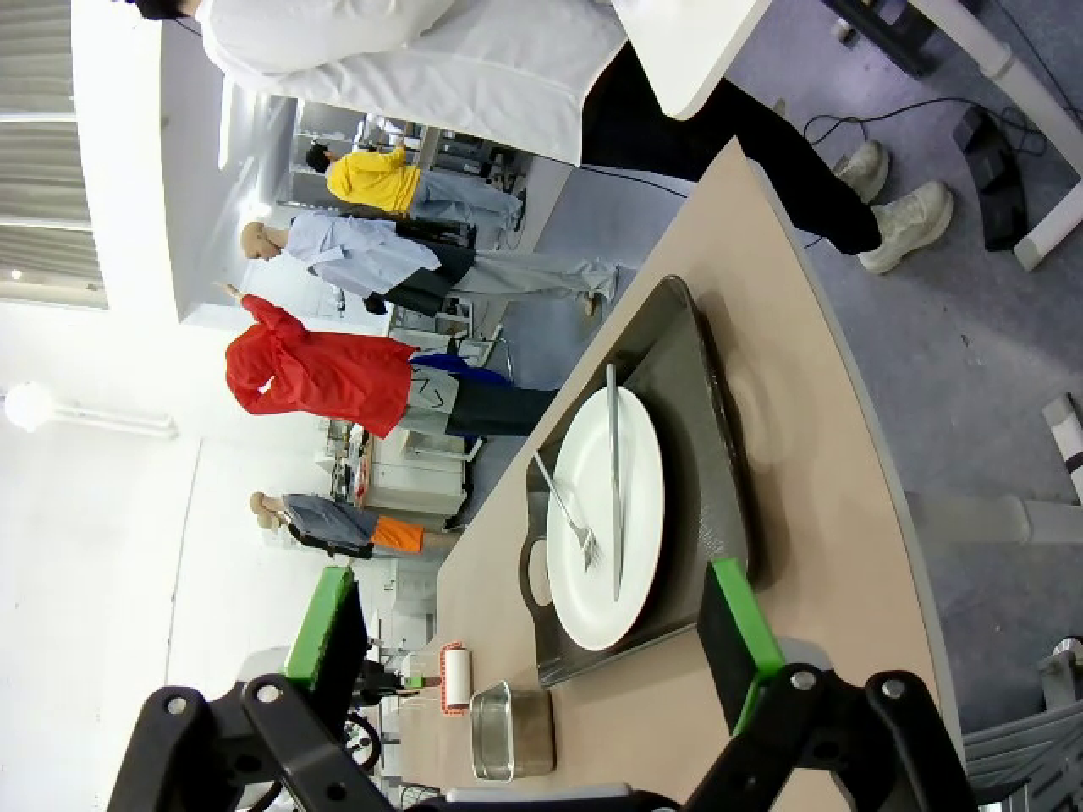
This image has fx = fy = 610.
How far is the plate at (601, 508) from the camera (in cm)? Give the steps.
Actual size ≈ 25.0 cm
Edges: (605, 391), (605, 647)
Size in the image = 647 - 391 = 256 px
Depth = focal length × actual size / size in the image = 610 × 25.0 / 256 = 59.6 cm
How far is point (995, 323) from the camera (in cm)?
101.0
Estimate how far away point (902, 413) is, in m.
1.222
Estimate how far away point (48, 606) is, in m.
3.921
